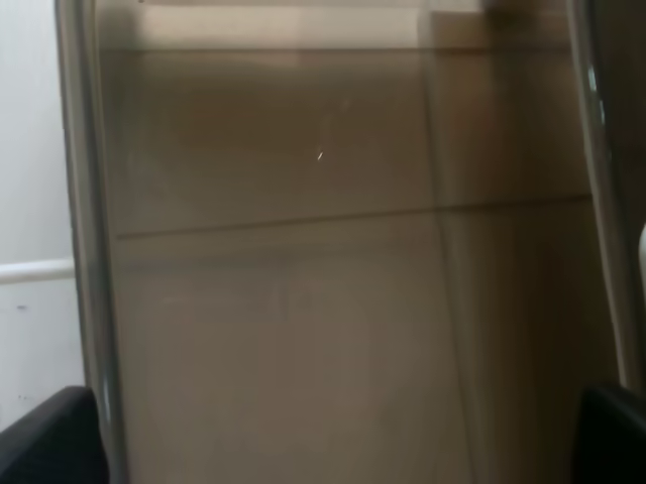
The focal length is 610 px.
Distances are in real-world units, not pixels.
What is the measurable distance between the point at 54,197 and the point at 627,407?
19.5 cm

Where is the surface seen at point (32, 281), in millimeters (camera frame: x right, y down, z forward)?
(-103, 14, 219)

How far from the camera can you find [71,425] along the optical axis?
102 mm

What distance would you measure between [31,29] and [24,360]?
0.119 m

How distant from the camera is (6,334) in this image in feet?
0.708

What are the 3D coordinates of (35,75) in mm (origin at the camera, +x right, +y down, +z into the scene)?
(-105, -61, 225)

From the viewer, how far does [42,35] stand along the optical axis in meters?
0.227

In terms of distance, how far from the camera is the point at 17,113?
222mm

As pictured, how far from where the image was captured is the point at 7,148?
0.724ft

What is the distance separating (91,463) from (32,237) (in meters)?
0.142

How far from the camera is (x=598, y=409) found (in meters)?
0.112

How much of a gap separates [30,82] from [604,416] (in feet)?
0.699

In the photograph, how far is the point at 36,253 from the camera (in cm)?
22.0

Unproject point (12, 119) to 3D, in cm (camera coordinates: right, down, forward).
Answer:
(-11.2, -4.4, 22.2)

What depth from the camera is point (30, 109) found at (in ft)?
0.734

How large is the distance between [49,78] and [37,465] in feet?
0.571

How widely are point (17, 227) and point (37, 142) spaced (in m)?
0.031

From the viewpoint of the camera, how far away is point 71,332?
220mm
